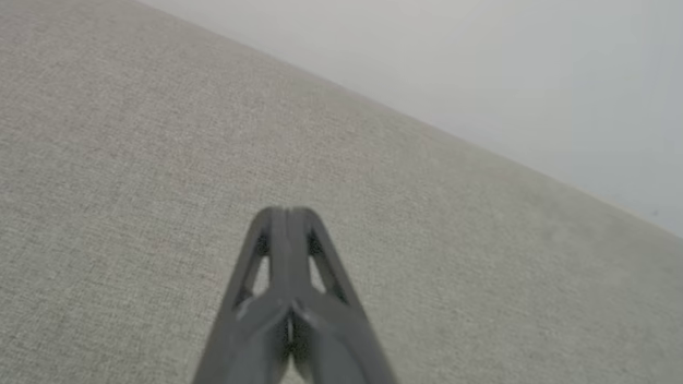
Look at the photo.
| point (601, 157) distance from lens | 75.1 cm |
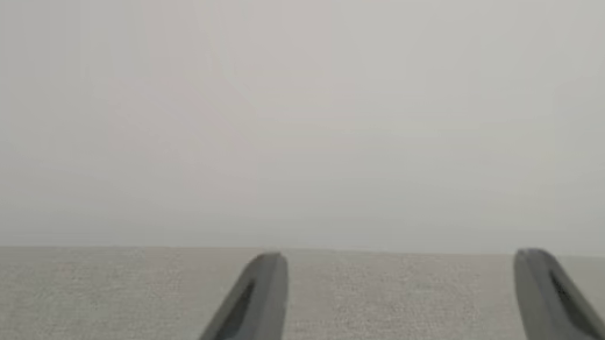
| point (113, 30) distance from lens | 53.5 cm |
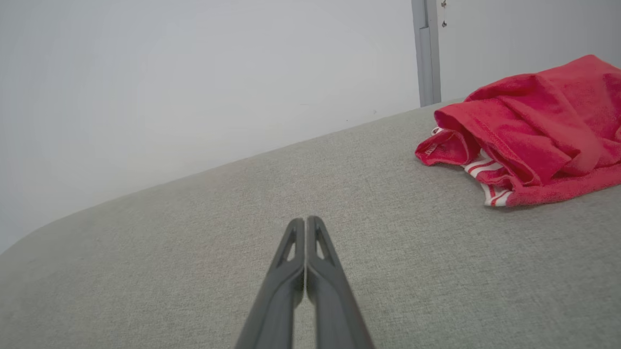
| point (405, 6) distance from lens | 55.1 cm |
